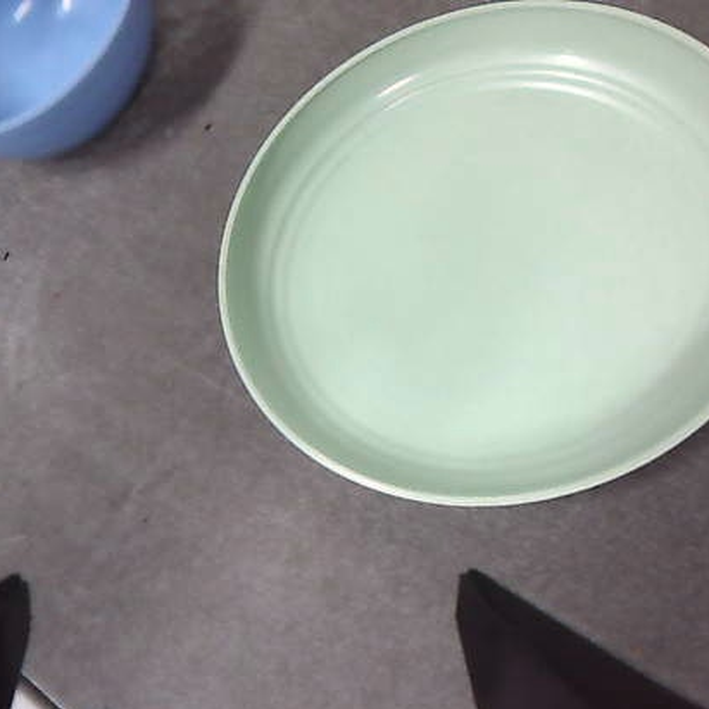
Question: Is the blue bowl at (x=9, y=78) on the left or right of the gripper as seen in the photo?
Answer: left

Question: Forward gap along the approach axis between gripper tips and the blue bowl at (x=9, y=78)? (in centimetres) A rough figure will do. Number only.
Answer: 36

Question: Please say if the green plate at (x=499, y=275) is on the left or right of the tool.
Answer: right

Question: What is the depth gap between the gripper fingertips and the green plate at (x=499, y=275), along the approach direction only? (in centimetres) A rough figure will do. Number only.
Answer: 20

